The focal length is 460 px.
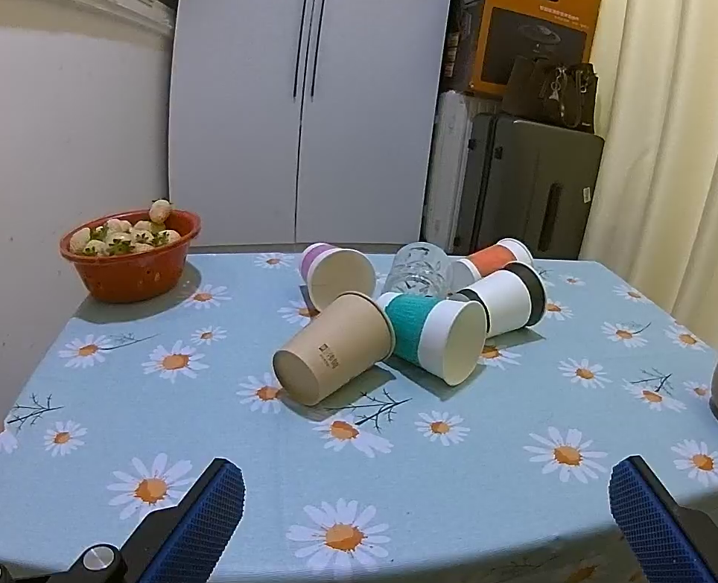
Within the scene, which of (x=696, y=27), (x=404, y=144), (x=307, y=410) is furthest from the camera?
(x=404, y=144)

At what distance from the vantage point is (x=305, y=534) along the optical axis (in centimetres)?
24.6

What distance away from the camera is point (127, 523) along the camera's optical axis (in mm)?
239

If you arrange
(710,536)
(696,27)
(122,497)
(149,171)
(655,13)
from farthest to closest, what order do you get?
(149,171)
(655,13)
(696,27)
(122,497)
(710,536)

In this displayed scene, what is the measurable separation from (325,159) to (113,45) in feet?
2.99

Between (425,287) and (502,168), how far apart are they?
97.5 centimetres

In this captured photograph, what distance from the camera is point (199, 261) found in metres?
0.63

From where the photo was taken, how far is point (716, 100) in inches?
33.02

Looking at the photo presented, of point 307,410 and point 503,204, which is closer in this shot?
point 307,410

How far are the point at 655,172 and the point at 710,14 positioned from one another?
513mm

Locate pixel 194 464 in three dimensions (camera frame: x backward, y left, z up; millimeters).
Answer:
(-292, 119, -117)

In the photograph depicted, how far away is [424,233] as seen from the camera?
1.88 metres

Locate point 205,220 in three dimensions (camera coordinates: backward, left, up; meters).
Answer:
(-1.728, 0.607, 0.282)

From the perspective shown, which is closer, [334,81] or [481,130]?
[481,130]

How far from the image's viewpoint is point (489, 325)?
441 mm

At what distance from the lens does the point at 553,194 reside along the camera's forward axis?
131.3 centimetres

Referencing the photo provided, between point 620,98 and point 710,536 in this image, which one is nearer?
point 710,536

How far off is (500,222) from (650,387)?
40.29 inches

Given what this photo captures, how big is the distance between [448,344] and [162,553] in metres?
0.31

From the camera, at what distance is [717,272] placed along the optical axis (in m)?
0.89

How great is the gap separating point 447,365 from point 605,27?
1.50 metres

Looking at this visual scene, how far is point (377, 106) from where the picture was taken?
1.64 metres

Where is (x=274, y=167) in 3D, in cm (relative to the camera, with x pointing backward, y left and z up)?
(-168.6, 32.7, 46.8)
